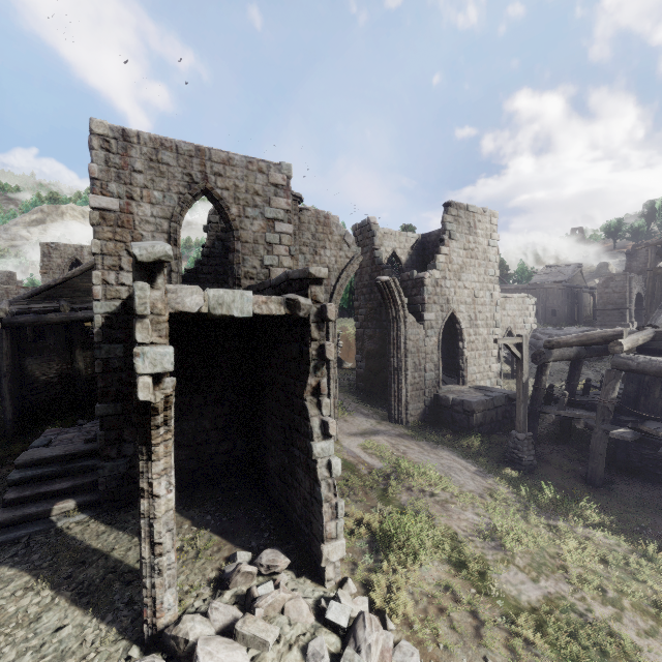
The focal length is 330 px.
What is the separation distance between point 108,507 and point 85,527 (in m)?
0.67

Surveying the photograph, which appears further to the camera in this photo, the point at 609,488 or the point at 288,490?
the point at 609,488

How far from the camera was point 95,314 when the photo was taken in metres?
9.23

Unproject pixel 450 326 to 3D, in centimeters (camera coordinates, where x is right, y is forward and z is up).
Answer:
(781, 2164, 30)

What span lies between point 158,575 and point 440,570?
5.76 metres

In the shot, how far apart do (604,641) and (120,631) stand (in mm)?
8533

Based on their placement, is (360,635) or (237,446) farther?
(237,446)

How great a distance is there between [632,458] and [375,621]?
1180cm

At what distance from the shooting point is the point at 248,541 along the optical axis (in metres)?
8.05

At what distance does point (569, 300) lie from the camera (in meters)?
46.9

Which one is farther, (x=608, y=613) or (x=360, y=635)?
(x=608, y=613)

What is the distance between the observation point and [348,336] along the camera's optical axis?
2798 centimetres

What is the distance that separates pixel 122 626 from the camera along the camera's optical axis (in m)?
6.11

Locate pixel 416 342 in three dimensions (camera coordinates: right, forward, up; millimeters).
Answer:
(4103, 15914, -572)

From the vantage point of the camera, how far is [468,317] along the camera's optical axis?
17766 mm

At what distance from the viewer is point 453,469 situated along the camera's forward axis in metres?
11.5

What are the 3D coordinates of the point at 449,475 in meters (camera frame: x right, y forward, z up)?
(3.97, 11.10, -4.84)

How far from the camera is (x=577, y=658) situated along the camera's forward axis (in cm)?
560

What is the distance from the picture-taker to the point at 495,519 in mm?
8312

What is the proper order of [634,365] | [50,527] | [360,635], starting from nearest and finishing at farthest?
[360,635], [50,527], [634,365]

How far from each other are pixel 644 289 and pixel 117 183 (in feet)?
170

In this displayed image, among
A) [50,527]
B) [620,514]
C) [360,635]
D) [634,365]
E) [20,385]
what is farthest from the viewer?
[20,385]

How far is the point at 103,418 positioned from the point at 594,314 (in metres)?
57.7
